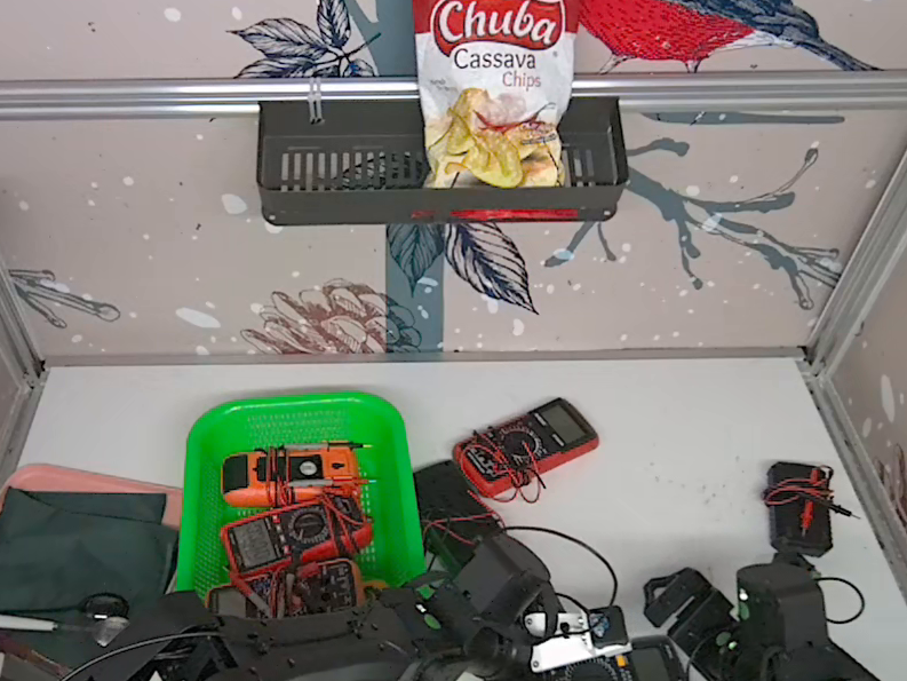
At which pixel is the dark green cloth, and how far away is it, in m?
(36, 545), 1.018 m
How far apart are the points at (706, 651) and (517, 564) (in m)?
0.232
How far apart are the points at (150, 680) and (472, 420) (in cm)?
68.7
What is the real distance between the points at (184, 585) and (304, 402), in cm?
28.5
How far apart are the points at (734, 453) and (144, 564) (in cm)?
77.4
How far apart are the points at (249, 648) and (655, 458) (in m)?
0.746
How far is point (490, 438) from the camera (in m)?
1.092
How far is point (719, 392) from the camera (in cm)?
120.4
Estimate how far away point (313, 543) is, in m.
0.966
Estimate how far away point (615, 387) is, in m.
1.209
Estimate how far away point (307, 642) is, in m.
0.556
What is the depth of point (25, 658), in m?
0.928
